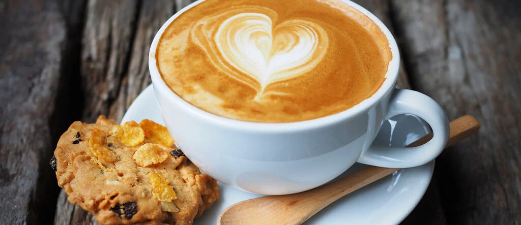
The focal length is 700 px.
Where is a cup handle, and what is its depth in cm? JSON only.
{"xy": [416, 152], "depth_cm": 30.0}
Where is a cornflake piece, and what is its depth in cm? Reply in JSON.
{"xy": [156, 133], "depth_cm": 32.2}
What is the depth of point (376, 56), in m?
0.297
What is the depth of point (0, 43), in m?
0.420
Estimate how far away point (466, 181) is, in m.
0.362
